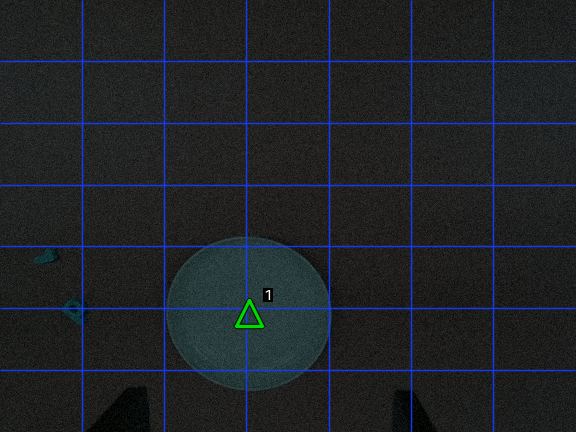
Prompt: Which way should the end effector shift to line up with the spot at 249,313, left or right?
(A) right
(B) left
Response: (B)

